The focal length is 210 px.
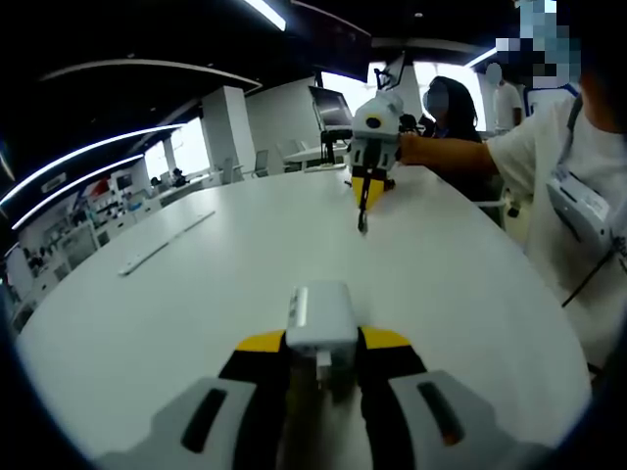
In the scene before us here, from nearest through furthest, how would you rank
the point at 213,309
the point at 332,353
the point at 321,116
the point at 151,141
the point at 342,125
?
1. the point at 332,353
2. the point at 213,309
3. the point at 321,116
4. the point at 342,125
5. the point at 151,141

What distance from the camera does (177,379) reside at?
94mm

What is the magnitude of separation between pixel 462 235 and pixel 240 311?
249 mm

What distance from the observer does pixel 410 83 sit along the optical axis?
10.808 feet

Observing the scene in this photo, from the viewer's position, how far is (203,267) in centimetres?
23.7

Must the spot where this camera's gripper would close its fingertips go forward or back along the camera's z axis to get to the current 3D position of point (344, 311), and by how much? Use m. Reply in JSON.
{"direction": "back", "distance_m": 0.026}

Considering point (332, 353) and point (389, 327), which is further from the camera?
point (389, 327)

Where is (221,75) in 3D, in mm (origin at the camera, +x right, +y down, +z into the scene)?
(-1900, -3152, 2871)

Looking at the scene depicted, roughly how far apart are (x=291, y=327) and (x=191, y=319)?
0.12m

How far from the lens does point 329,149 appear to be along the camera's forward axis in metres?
0.98

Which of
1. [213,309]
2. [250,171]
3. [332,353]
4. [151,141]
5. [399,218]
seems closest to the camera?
[332,353]

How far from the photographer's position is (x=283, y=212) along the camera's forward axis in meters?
0.37

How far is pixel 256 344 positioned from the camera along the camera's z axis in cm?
8.5

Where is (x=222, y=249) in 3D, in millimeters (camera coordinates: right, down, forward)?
(-137, 22, 278)

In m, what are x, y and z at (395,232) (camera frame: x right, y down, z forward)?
(0.094, -0.002, 0.236)

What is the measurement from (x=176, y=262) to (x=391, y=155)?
14.87 inches

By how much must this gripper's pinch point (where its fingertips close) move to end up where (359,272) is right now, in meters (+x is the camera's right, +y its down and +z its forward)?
(0.040, -0.015, 0.058)

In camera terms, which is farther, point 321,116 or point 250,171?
point 250,171

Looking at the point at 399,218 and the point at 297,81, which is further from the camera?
the point at 297,81

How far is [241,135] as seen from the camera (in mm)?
3899

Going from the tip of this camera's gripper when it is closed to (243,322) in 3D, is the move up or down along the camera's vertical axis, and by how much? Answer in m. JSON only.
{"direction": "down", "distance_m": 0.020}

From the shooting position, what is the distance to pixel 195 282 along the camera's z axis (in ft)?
0.68

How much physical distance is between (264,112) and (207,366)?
5.50 meters

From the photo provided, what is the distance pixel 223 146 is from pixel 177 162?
2905 mm

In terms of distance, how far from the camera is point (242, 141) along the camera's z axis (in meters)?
3.96

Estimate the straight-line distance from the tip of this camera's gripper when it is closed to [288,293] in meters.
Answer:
0.05

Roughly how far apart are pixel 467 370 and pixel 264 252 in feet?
0.78
